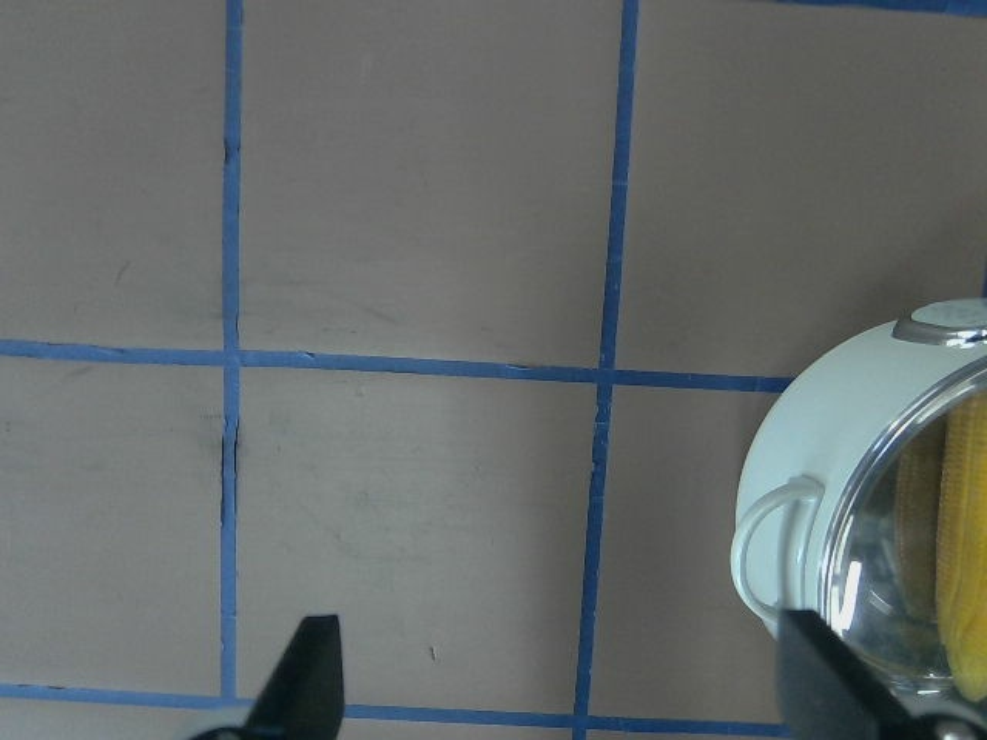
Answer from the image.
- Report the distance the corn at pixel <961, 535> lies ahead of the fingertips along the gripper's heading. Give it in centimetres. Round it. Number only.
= 23
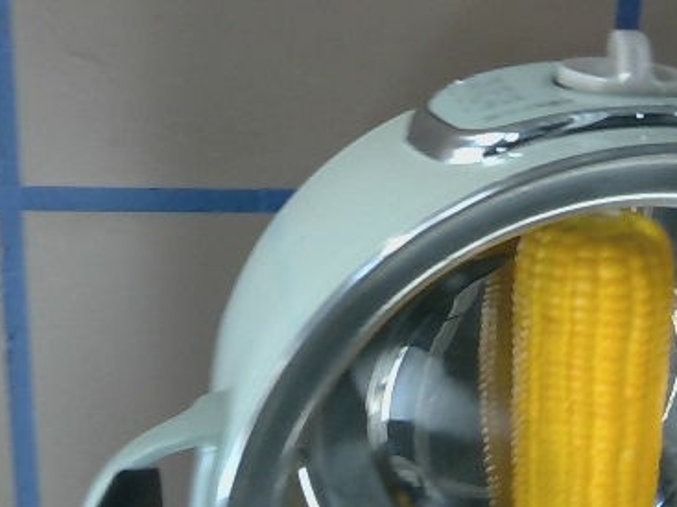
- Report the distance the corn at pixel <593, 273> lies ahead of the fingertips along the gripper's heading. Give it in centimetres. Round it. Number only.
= 8
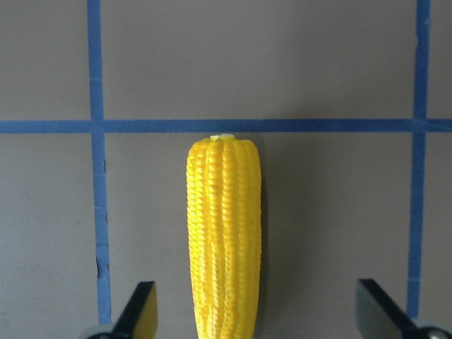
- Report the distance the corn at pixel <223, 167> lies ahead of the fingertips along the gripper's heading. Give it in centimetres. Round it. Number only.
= 5
